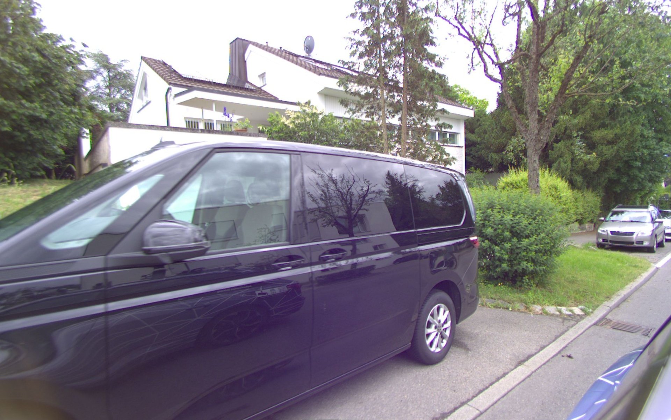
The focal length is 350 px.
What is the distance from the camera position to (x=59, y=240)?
1.48 metres

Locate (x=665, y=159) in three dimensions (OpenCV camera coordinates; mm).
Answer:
(20204, -2683, 20937)

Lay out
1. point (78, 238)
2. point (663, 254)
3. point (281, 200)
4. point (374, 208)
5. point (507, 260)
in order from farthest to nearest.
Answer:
point (663, 254) → point (507, 260) → point (374, 208) → point (281, 200) → point (78, 238)

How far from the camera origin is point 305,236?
3.96m

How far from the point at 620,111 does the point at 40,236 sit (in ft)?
85.9

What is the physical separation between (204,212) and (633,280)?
25.1 ft

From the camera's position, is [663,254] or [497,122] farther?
[497,122]

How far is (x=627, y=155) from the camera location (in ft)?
67.2

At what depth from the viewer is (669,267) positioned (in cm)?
844

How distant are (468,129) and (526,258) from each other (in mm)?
18530

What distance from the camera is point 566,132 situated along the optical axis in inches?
729

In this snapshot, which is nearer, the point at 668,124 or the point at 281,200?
the point at 281,200

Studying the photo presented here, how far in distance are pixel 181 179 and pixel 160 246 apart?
1777mm

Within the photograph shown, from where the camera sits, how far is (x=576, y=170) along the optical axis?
17.7 meters

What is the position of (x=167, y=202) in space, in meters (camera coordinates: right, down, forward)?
(-0.85, -0.02, 1.82)

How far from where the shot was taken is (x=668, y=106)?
19820 millimetres

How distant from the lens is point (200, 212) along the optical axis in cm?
349

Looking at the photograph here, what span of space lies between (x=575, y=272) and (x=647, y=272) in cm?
224

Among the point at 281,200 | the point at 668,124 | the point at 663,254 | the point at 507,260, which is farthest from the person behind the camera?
the point at 668,124

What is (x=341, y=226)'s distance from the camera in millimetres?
3416

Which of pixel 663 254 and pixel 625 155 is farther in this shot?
pixel 625 155

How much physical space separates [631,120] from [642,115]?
3.28 m

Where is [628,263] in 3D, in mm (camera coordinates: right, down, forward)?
(6880, 1272, 8027)
